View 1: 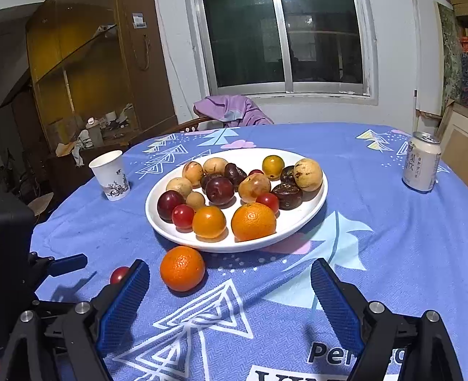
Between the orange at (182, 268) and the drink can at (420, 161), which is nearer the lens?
orange

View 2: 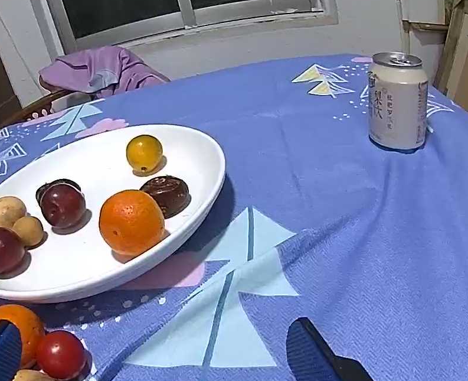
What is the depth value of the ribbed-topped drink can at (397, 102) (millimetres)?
319

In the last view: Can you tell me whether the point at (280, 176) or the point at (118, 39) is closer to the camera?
point at (280, 176)

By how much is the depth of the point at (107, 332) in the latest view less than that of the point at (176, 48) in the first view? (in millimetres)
1051

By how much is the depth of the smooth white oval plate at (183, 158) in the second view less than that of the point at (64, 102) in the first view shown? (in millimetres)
1060

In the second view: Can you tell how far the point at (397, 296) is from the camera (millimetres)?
204

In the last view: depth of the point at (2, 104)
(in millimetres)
1243

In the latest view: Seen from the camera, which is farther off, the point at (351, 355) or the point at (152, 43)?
point at (152, 43)

